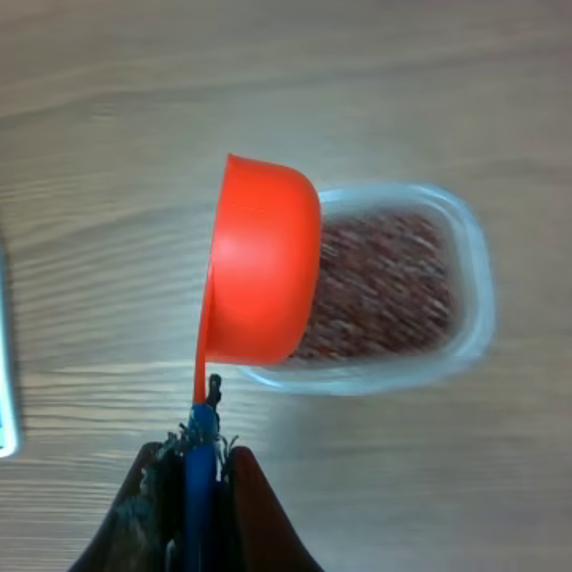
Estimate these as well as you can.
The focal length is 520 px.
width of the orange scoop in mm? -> 29
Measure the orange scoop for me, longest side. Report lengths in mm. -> 57
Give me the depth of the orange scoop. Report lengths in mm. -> 134
